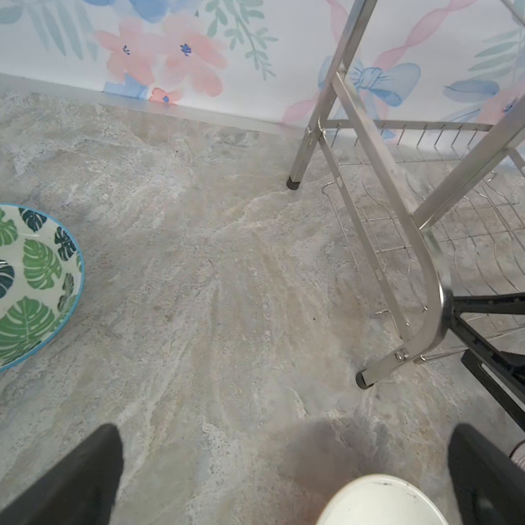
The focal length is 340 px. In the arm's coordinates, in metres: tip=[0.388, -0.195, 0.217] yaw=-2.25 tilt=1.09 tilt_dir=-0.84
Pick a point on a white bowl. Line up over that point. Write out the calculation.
White bowl: at (379, 508)
Going straight down, the gripper lands at: (208, 476)
Gap right in the picture ≈ 0.127 m
Gap up in the picture ≈ -0.020 m
Picture right, in the arm's axes = (cos(yaw), sin(yaw)) = (cos(-2.25), sin(-2.25)) = (-0.628, -0.778)
Picture up, in the arm's axes = (-sin(yaw), cos(yaw)) = (0.778, -0.628)
Move = gap right * picture right + gap up * picture up = 0.127 * (-0.628, -0.778) + (-0.020) * (0.778, -0.628) = (-0.095, -0.086) m
New position = tip + move = (0.388, -0.195) + (-0.095, -0.086) = (0.293, -0.281) m
Length of the move = sqrt((-0.095)^2 + (-0.086)^2) = 0.128 m
Lined up to begin with (within 0.02 m)? 0.128 >= 0.02, so no
